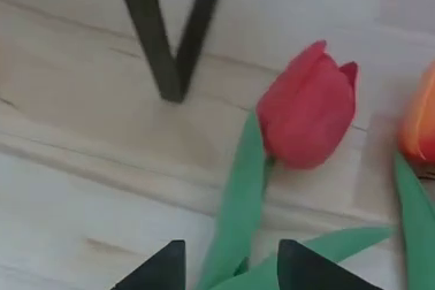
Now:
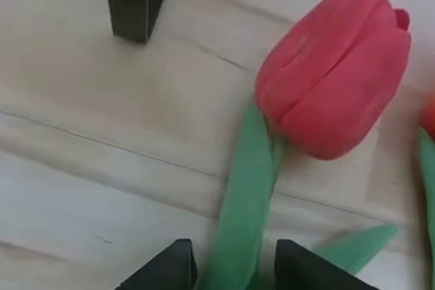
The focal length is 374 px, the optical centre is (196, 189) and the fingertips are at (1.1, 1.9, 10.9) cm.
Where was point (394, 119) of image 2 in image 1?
[376, 142]
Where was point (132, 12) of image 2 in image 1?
[169, 80]
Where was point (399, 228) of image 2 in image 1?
[382, 228]
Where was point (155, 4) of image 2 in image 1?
[186, 72]
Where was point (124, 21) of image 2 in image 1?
[166, 87]
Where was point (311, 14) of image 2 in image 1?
[286, 68]
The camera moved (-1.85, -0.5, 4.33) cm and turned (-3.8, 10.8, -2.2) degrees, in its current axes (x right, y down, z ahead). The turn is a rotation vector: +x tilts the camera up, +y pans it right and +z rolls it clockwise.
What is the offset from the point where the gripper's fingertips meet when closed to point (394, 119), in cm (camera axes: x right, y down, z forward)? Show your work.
In image 1: (376, 142)
Lens distortion: small
With the camera's turn undone = (376, 142) rotated by (3.8, -10.8, 2.2) degrees = (299, 126)
Shift in x = 299 - 394 = -95 px
Pixels from centre = 299 - 196 = 103 px
Depth = (focal length * move right - pixels from centre * move ahead) / shift = (374 * (-1.85) - 103 * 4.33) / (-95) = (-691.9 - 445.99) / (-95) = -1137.89 / (-95) = 12.0 cm
Right of the camera = (x - centre x) * depth / focal length = (394 - 196) * 12.0 / 374 = 6.4 cm
Down from the camera = (y - centre y) * depth / focal length = (119 - 189) * 12.0 / 374 = -2.2 cm
From the fingertips = (right, down, depth) - fingertips = (6.4, -2.2, 12.0) - (1.1, 1.9, 10.9) = (5.3, -4.1, 1.1) cm
If I closed now, would that point be between the fingertips? no
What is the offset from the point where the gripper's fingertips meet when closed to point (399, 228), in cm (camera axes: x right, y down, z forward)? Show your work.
In image 1: (382, 228)
Lens distortion: small
With the camera's turn undone = (382, 228) rotated by (3.8, -10.8, 2.2) degrees = (299, 206)
Shift in x = 299 - 399 = -100 px
Pixels from centre = 299 - 196 = 103 px
Depth = (focal length * move right - pixels from centre * move ahead) / shift = (374 * (-1.85) - 103 * 4.33) / (-100) = (-691.9 - 445.99) / (-100) = -1137.89 / (-100) = 11.4 cm
Right of the camera = (x - centre x) * depth / focal length = (399 - 196) * 11.4 / 374 = 6.2 cm
Down from the camera = (y - centre y) * depth / focal length = (228 - 189) * 11.4 / 374 = 1.2 cm
From the fingertips = (right, down, depth) - fingertips = (6.2, 1.2, 11.4) - (1.1, 1.9, 10.9) = (5.1, -0.7, 0.5) cm
If I closed now, would that point be between the fingertips? no
